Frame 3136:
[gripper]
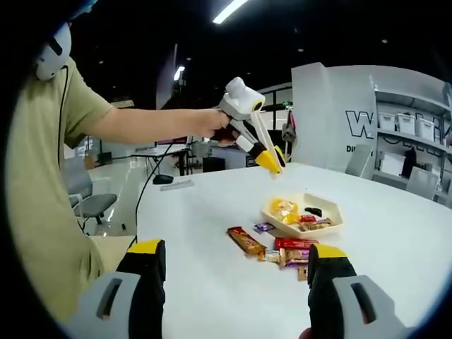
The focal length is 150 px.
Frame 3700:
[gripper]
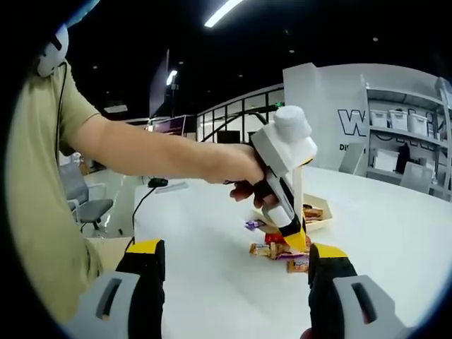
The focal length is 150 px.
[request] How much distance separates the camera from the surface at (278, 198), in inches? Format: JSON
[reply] {"answer_in": 6.8}
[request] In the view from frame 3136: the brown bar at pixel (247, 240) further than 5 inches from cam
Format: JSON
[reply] {"answer": true}
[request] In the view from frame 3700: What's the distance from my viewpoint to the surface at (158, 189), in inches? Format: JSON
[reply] {"answer_in": 22.7}
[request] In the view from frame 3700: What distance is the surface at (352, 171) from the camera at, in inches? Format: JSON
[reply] {"answer_in": 43.8}
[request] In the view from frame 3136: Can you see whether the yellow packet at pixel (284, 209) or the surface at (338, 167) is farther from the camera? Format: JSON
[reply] {"answer": "surface at (338, 167)"}
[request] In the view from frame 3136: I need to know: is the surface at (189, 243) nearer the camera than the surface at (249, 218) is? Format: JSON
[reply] {"answer": true}
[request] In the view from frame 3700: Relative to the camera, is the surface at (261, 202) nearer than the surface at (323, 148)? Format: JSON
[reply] {"answer": true}
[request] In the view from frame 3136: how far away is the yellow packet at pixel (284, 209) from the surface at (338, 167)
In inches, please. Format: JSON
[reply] {"answer_in": 98.1}
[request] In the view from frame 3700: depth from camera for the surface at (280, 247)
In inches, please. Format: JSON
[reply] {"answer_in": 9.0}
